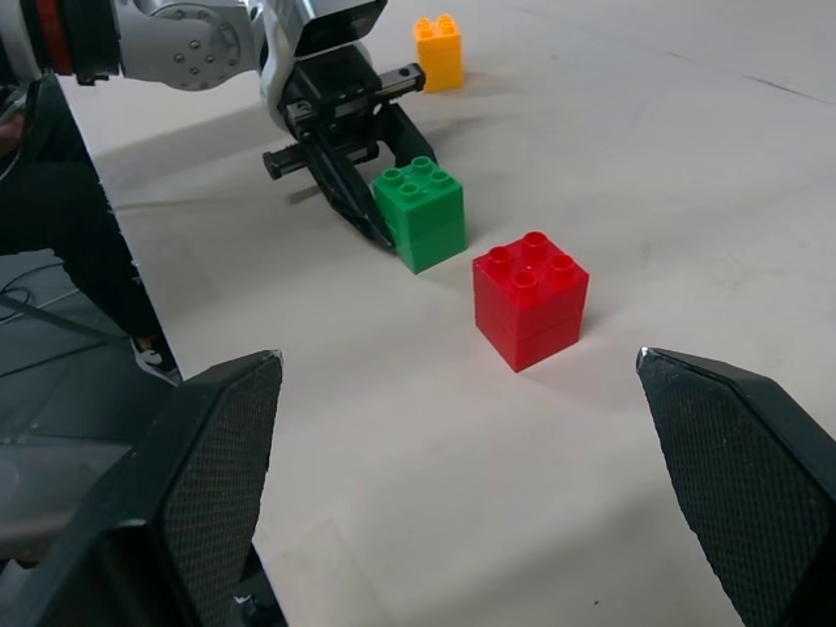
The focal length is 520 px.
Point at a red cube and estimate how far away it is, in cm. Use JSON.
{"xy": [529, 298], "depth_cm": 17.9}
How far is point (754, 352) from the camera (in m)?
0.19
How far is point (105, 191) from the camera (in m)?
0.34
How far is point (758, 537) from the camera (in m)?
0.07
